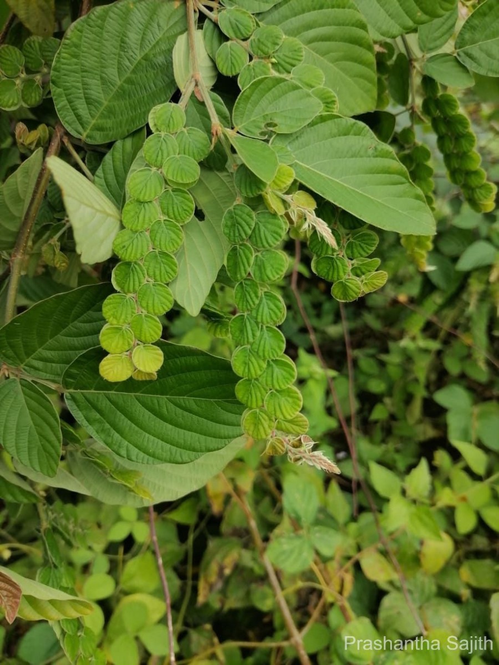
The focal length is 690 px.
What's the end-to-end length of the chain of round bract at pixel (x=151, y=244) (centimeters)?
Best guess, 12.5 centimeters.
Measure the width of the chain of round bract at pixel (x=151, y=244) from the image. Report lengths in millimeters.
About 28 millimeters, judging by the image.
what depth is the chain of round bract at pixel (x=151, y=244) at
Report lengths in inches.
Around 12.2 inches.
